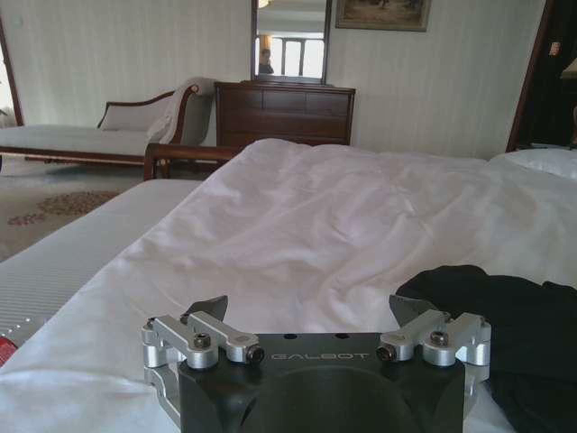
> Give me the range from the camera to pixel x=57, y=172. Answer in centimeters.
approx. 323.4 centimeters
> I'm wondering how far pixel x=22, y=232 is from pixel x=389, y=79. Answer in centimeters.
approx. 303.9 centimeters
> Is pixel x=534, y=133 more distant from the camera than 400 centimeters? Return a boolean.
false
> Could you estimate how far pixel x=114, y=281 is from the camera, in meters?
approx. 0.382 meters
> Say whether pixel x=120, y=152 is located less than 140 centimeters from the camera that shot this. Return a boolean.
false
